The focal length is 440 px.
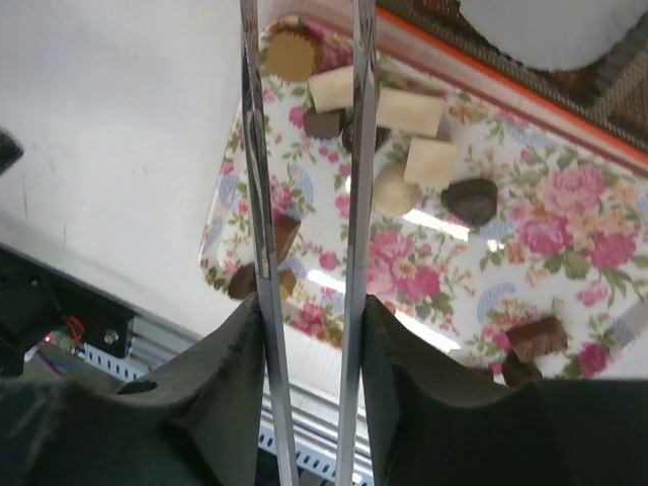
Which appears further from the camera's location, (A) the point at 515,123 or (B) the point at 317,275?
(B) the point at 317,275

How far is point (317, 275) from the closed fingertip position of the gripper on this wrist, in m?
0.19

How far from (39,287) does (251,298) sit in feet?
1.27

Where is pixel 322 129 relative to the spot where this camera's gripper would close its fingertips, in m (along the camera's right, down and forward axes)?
(0.002, -0.088, 0.114)

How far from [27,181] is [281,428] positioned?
1.183ft

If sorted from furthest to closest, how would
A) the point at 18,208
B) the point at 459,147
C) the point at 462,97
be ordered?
the point at 18,208, the point at 459,147, the point at 462,97

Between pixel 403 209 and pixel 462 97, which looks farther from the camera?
pixel 403 209

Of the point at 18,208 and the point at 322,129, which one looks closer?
the point at 322,129

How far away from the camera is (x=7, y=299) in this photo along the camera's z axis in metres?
0.40

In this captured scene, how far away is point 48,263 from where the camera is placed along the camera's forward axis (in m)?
0.42

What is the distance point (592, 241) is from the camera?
273mm

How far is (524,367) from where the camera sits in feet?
1.03

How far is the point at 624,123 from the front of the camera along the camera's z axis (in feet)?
0.76

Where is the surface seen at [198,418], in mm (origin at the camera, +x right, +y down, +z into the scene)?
(-17, 24, 60)

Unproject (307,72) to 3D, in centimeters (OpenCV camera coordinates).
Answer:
(-1.0, -9.7, 24.9)

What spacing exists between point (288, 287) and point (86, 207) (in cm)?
19.1

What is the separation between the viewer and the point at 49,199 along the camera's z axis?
378 millimetres

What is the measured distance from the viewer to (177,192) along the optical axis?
339 millimetres

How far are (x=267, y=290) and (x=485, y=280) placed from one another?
0.736ft

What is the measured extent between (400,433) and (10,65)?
38.9 cm

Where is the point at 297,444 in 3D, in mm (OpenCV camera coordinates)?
(-29, 214, 460)

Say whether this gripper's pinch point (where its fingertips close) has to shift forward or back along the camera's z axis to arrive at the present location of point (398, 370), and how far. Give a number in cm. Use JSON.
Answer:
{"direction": "back", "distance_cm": 6.9}

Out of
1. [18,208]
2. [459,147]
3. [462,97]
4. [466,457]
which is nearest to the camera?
[466,457]

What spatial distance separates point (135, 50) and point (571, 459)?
332 millimetres

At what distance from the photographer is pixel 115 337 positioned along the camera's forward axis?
1.427 ft

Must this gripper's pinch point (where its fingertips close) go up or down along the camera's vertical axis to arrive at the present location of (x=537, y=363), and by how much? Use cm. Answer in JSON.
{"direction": "down", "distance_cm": 7.1}

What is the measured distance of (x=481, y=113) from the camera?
0.25 meters
